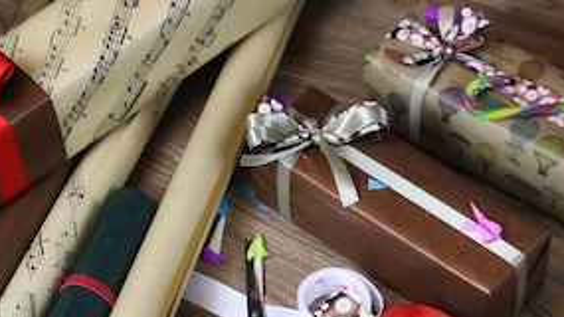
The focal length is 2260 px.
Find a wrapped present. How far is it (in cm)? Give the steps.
Pixel: (396, 209)
Edge pixels: (250, 121), (535, 292)
Size in pixels = sqrt((535 - 250)^2 + (292 - 121)^2) = 332 px
Real size: about 27.1 cm
Distance from the camera = focal length * real size / size in pixels = 2260 * 27.1 / 332 = 184.5 cm
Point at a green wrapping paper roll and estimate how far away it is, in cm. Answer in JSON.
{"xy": [82, 310], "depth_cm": 183.0}
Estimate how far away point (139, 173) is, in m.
1.961
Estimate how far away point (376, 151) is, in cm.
186.4
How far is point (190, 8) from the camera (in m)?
1.901
